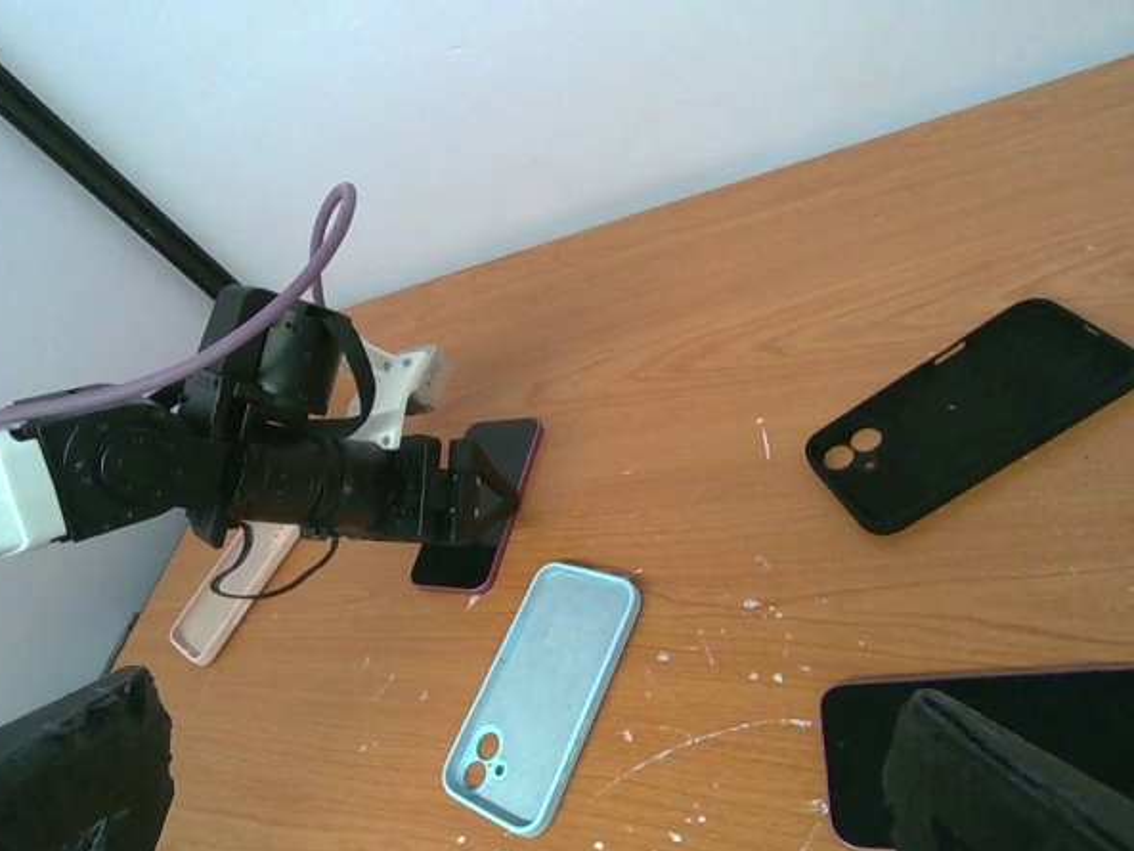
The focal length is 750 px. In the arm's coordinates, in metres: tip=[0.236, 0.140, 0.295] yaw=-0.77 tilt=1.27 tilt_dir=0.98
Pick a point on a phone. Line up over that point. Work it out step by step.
Phone: at (1071, 712)
Where the gripper would land: below the image
Gap right in the image ~ 0.085 m
Gap up in the image ~ 0.084 m
Image right, in the arm's axes = (cos(yaw), sin(yaw)) = (cos(-0.77), sin(-0.77)) = (0.718, -0.696)
Image up, in the arm's axes = (-sin(yaw), cos(yaw)) = (0.696, 0.718)
Move = gap right * image right + gap up * image up = 0.085 * (0.718, -0.696) + 0.084 * (0.696, 0.718) = (0.119, 0.001) m
New position = tip + move = (0.236, 0.140) + (0.119, 0.001) = (0.355, 0.141) m
Distance to move = sqrt(0.119**2 + 0.001**2) = 0.119 m
Lined up to begin with (within 0.02 m)? 0.119 >= 0.02, so no
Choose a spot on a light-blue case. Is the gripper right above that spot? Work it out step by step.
Light-blue case: at (524, 731)
Where the gripper would land: below the image
Gap right in the image ~ -0.173 m
Gap up in the image ~ 0.132 m
Image right, in the arm's axes = (cos(yaw), sin(yaw)) = (cos(-0.77), sin(-0.77)) = (0.718, -0.696)
Image up, in the arm's axes = (-sin(yaw), cos(yaw)) = (0.696, 0.718)
Move = gap right * image right + gap up * image up = -0.173 * (0.718, -0.696) + 0.132 * (0.696, 0.718) = (-0.032, 0.215) m
New position = tip + move = (0.236, 0.140) + (-0.032, 0.215) = (0.204, 0.355) m
Distance to move = sqrt((-0.032)**2 + 0.215**2) = 0.217 m
Lined up (within 0.02 m)? 0.217 >= 0.02, so no
